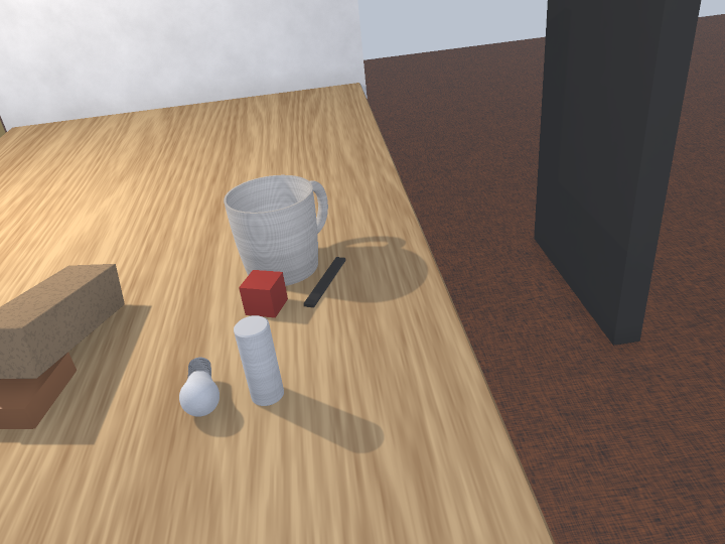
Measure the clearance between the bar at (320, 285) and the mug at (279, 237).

~13 millimeters

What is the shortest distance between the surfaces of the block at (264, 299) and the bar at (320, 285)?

~19 millimeters

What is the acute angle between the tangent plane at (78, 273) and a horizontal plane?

~12°

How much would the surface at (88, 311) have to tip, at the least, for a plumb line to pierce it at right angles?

~90°

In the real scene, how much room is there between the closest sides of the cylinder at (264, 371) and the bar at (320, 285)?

~97 millimeters

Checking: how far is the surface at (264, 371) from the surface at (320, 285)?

~152 millimeters

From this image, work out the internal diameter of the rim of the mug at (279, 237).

~77 millimeters

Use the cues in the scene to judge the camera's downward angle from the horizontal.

~32°

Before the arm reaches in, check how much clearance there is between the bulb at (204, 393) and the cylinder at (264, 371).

~20 millimeters

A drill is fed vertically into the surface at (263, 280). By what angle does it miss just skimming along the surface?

~90°

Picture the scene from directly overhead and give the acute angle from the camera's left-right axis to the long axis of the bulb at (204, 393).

~77°

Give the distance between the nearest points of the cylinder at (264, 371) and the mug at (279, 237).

~127 millimeters

